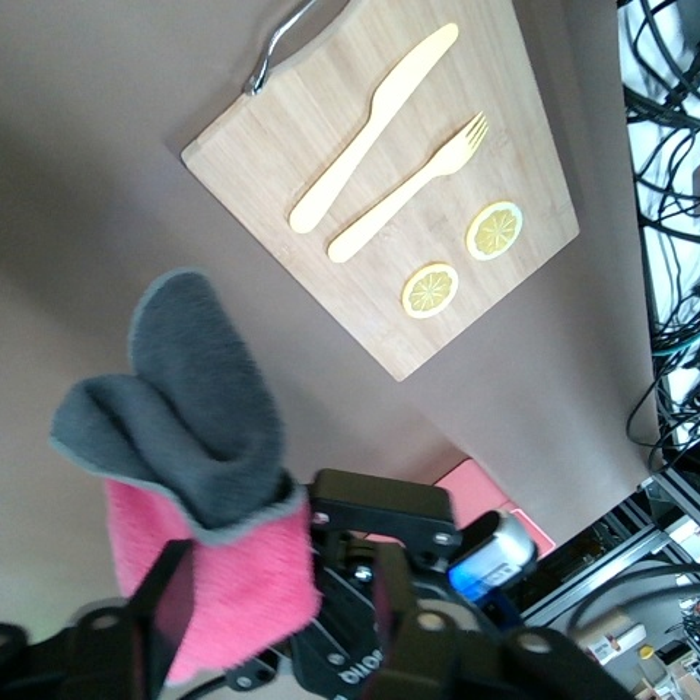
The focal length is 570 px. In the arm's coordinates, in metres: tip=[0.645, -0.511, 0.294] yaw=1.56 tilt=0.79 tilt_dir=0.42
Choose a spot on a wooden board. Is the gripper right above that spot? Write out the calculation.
Wooden board: pixel (261, 153)
Spot straight below the gripper: (229, 434)
Gap right in the picture ≈ 0.093 m
Gap up in the picture ≈ -0.018 m, ignoring height (the point only appears above the landing spot because of the viewpoint)
Picture right, in the arm's axes = (cos(yaw), sin(yaw)) = (cos(1.56), sin(1.56)) = (0.011, 1.000)
Picture up, in the arm's axes = (-sin(yaw), cos(yaw)) = (-1.000, 0.011)
Move = gap right × picture right + gap up × picture up = 0.093 × (0.011, 1.000) + (-0.018) × (-1.000, 0.011) = (0.019, 0.093) m
New position = tip + move = (0.645, -0.511) + (0.019, 0.093) = (0.664, -0.418) m
Distance to move = √(0.019² + 0.093²) = 0.095 m
Lined up (within 0.02 m)? 0.095 ≥ 0.02, so no
